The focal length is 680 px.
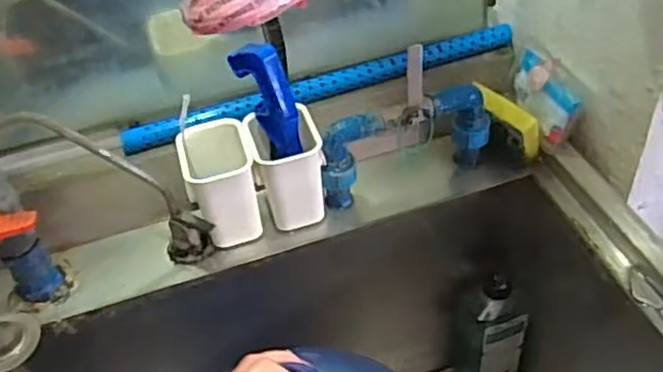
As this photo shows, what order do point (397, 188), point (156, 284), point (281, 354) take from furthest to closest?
1. point (397, 188)
2. point (156, 284)
3. point (281, 354)

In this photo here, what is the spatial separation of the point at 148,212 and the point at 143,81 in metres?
0.199

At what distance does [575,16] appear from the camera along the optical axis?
74.4 cm

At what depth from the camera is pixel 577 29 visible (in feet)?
2.453

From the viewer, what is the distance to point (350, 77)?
81.5 cm

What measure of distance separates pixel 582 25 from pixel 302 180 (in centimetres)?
34.8

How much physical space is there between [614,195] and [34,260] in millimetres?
627

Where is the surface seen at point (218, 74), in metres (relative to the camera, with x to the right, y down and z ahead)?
(-0.145, -0.144, 0.874)

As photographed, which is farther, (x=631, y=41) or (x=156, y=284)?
(x=156, y=284)

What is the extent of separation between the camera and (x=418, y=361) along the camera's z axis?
109.0 cm

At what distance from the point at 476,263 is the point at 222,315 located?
13.51 inches

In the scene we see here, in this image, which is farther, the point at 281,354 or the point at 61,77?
the point at 61,77

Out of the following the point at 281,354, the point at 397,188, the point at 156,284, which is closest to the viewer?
the point at 281,354

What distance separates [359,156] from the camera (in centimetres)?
80.1

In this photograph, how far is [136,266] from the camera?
2.497 ft

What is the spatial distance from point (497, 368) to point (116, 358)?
559 mm

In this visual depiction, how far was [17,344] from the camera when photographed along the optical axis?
0.694 m

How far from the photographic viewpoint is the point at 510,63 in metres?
0.848

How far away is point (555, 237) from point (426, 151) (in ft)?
0.620

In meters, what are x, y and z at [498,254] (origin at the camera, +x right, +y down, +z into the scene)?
(0.215, 0.089, 0.872)

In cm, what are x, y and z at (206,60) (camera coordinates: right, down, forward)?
(-15.9, -16.0, 86.5)

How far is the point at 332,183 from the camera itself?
0.750m

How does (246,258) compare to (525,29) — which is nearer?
(246,258)
